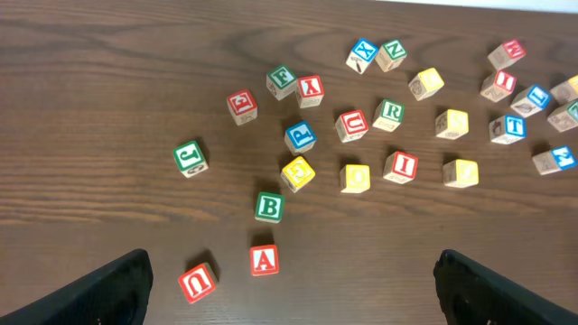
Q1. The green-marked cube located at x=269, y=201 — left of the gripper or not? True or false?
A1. true

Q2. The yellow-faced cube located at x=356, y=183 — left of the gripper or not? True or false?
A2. false

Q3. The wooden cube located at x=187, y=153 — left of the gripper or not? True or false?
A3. true

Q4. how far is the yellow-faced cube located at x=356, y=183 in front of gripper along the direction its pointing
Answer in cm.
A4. 24.1

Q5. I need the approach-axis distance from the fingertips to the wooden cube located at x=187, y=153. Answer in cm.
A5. 24.5

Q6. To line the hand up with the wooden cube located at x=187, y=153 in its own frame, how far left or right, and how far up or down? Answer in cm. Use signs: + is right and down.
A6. -12.2, 7.1

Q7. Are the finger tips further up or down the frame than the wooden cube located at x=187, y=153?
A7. down

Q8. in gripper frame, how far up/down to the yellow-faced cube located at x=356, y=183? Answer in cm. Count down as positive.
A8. 10.9

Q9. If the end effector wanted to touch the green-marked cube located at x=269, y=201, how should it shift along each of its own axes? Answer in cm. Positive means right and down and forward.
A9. -2.5, 11.9, 21.6

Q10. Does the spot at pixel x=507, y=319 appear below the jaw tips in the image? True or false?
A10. true

